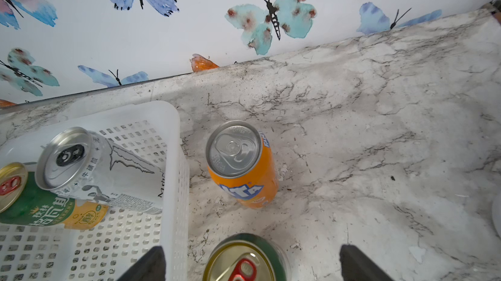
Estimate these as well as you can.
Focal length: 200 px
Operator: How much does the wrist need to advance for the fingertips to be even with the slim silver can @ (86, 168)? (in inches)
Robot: 3.1 inches.
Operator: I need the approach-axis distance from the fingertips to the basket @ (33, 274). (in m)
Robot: 0.099 metres.
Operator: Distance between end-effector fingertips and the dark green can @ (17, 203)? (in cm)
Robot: 26.6 centimetres.
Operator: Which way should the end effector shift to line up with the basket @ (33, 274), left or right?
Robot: Left.
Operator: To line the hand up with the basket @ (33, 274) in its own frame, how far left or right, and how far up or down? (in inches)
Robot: Left by 10.9 inches, down by 6.7 inches.
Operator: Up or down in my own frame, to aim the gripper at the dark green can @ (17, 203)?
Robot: Down.
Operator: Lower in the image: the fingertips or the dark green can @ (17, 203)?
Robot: The fingertips.
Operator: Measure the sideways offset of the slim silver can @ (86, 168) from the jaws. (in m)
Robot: Left by 0.135 metres.
